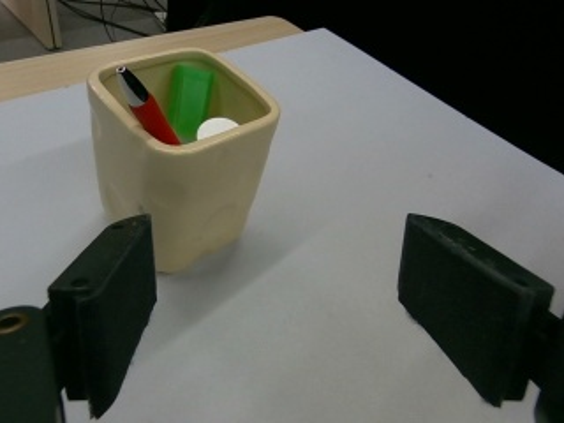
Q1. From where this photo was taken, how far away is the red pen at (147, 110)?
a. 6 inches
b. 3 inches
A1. a

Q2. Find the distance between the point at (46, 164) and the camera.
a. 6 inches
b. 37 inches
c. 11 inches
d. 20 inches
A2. c

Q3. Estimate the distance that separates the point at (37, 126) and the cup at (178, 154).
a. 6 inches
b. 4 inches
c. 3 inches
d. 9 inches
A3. d

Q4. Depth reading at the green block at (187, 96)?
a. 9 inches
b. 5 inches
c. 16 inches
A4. a

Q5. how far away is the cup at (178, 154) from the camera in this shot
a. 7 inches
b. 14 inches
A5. a

